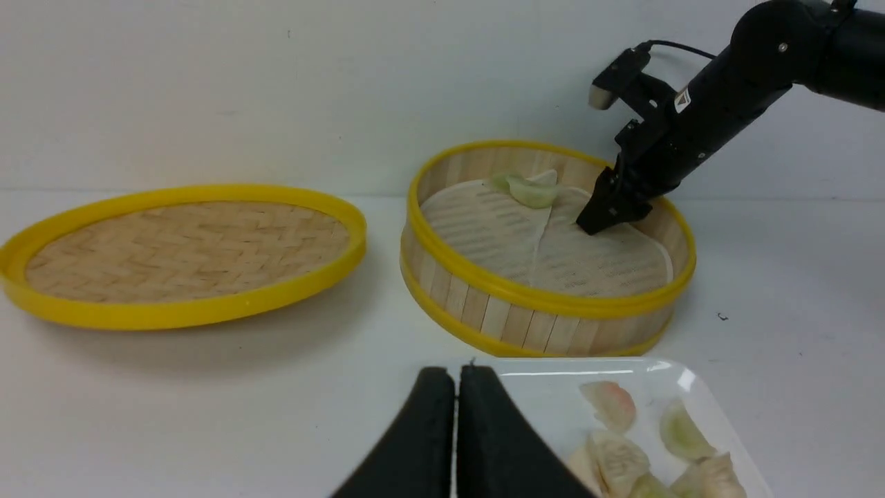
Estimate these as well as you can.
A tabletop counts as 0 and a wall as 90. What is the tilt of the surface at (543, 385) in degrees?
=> 19
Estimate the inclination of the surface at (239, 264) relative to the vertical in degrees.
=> 70
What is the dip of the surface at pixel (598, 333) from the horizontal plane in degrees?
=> 88
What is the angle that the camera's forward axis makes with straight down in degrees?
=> 55
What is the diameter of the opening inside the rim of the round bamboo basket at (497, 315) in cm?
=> 24.8
